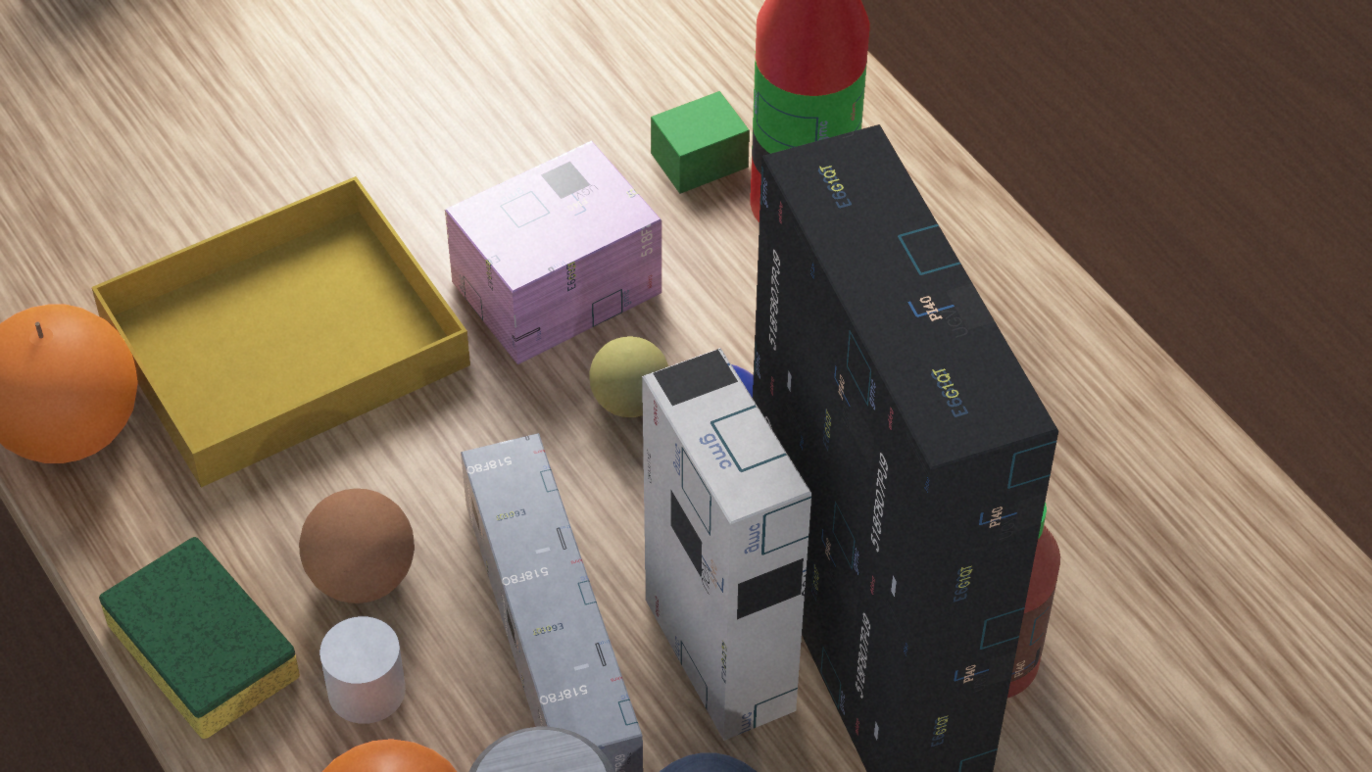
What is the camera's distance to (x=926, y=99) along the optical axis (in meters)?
2.833

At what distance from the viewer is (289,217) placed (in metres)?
1.430

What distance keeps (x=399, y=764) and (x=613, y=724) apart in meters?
0.104

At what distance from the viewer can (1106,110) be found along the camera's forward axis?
282.3cm

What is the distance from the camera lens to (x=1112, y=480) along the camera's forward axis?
4.415 feet

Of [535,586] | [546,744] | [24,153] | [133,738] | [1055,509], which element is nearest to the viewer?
[546,744]

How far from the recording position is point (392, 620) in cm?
129.0

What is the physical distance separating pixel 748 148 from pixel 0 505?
1256 mm

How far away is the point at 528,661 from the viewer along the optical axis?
3.998 ft

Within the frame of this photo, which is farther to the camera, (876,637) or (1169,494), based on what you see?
(1169,494)

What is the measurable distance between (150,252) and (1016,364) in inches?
23.39

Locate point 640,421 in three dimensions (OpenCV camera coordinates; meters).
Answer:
(-0.024, 0.019, 1.369)

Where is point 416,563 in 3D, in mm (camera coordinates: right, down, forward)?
(-137, 91, 1311)

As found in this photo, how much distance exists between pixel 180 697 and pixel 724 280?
39.0 cm

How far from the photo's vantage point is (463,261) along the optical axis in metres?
1.394

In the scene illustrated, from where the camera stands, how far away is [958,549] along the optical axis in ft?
3.487

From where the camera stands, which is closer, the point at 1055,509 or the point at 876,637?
the point at 876,637

